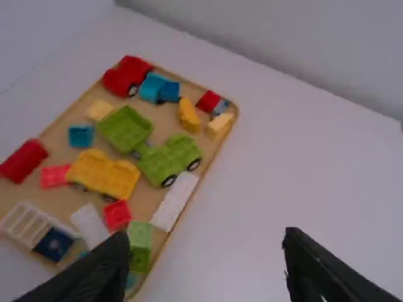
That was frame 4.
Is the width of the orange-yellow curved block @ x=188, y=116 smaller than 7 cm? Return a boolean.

true

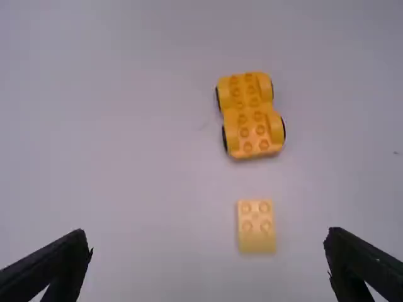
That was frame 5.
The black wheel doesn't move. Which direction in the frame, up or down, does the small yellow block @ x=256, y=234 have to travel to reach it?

up

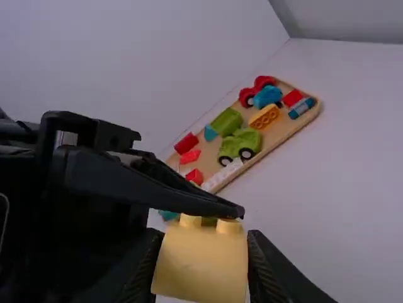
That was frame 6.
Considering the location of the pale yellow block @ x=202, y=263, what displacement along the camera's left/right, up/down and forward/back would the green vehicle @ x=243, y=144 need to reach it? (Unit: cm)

left: 7.7 cm, down: 5.5 cm, back: 37.4 cm

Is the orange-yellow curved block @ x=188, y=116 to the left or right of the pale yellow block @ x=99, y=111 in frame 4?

right

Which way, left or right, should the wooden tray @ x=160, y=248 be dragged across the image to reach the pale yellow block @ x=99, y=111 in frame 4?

left

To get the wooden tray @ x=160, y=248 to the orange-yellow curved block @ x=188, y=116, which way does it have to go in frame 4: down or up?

up

